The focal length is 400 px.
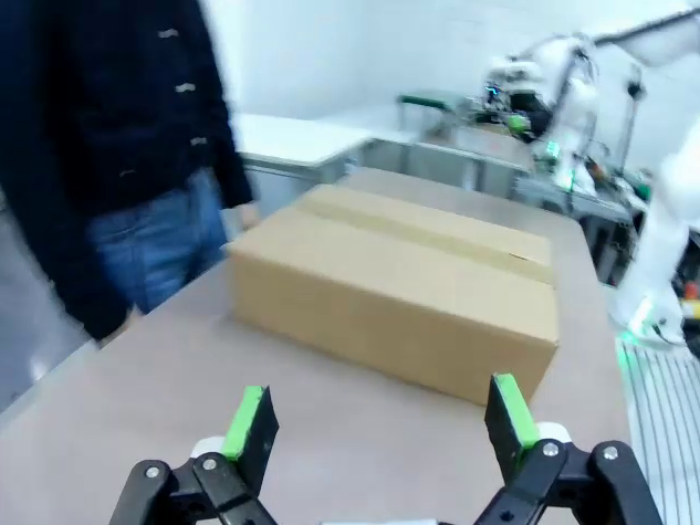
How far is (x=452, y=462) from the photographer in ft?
1.093

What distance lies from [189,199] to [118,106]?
197 millimetres

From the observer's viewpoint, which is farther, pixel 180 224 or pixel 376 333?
pixel 180 224

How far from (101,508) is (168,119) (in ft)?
1.604

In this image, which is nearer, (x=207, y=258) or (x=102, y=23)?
(x=102, y=23)

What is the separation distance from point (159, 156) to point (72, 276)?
20.7 cm

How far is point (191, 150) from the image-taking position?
0.570 m

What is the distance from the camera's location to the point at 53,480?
24.1cm

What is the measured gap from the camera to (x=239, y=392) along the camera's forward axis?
0.380 metres

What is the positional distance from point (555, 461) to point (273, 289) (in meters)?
0.389

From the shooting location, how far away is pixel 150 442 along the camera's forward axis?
0.307 metres

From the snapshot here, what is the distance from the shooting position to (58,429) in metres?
0.289

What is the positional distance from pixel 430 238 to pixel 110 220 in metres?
0.453

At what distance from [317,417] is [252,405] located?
27.1 cm

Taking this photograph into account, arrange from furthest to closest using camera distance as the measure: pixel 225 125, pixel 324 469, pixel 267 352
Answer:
pixel 225 125 → pixel 267 352 → pixel 324 469

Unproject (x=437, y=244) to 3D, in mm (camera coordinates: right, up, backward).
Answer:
(115, 23, -519)

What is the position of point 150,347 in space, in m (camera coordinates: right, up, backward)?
(-0.228, -0.097, -0.415)

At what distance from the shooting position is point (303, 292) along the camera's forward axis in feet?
1.414

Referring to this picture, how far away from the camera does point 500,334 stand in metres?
0.364

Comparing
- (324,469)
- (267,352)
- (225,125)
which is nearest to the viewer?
(324,469)

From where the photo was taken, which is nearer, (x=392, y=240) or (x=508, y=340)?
(x=508, y=340)

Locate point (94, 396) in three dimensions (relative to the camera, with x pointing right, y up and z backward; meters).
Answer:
(-0.261, -0.136, -0.336)

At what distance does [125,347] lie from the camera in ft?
1.334
